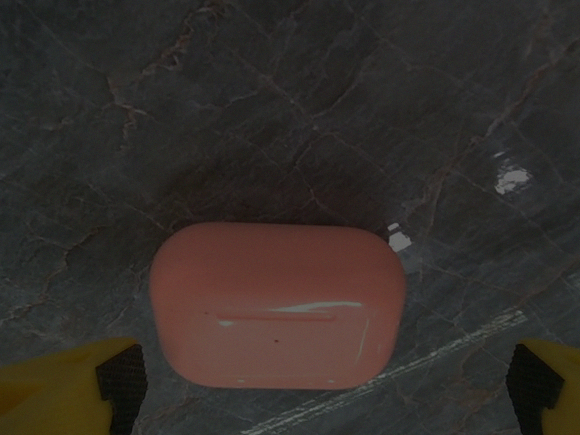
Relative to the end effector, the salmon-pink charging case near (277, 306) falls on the left.
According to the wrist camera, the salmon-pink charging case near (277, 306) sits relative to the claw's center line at 1.4cm up.
